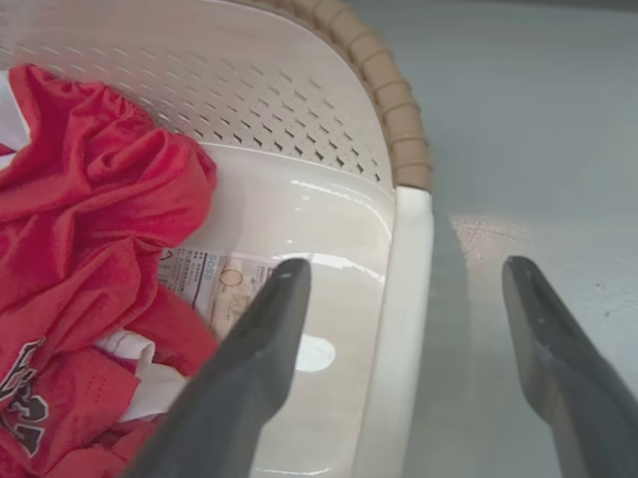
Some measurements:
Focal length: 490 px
[INFO] depth at the spot at pixel (x=305, y=440): 243 mm.
[INFO] dist the spot at pixel (x=74, y=64) to the spot at pixel (x=365, y=244): 151 mm.
[INFO] the spot at pixel (x=365, y=244) z-depth: 248 mm.
[INFO] Euclidean the spot at pixel (x=305, y=440)–the spot at pixel (x=361, y=228): 109 mm.
[INFO] measured depth of the spot at pixel (x=74, y=64): 242 mm.
[INFO] depth of the spot at pixel (x=361, y=228): 246 mm.
